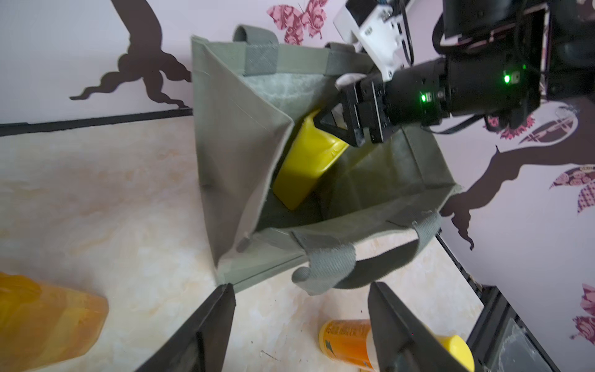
* **tool tip to the yellow AXE pump bottle located at (306, 165) along axis:** 26 centimetres.
* **the yellow AXE pump bottle located at (306, 165) sideways correction:** Right by 1 centimetre.
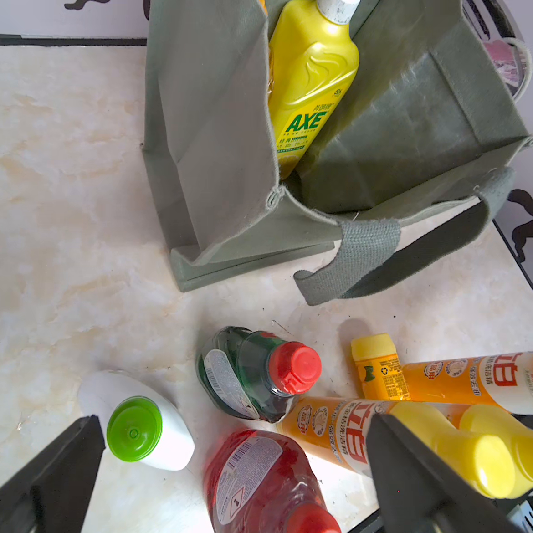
* **tool tip to the white bottle located at (142, 426) along axis:** 4 centimetres.
* **the white bottle located at (142, 426) sideways correction:** Left by 5 centimetres.
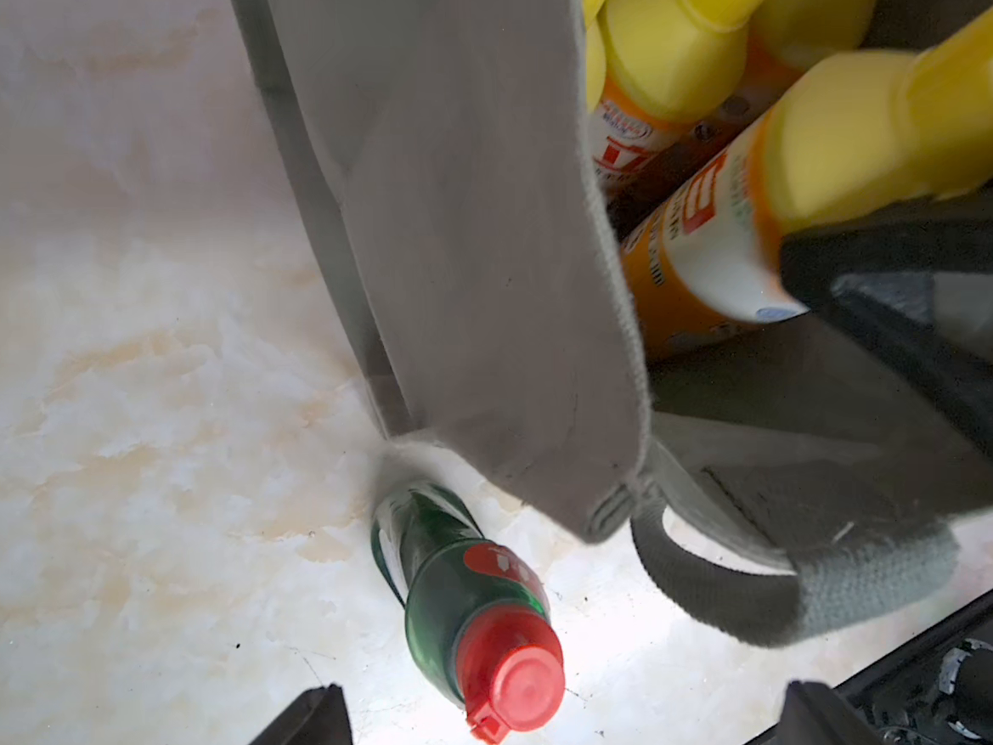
* **tool tip to the small orange bottle located at (911, 103) along axis:** 7 centimetres.
* **the small orange bottle located at (911, 103) sideways correction:** Right by 7 centimetres.
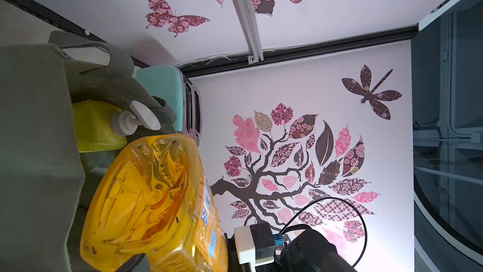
* **tool tip to the yellow pump bottle located at (93, 128) along axis:** 20 centimetres.
* **the bag located at (14, 143) sideways correction:** Left by 18 centimetres.
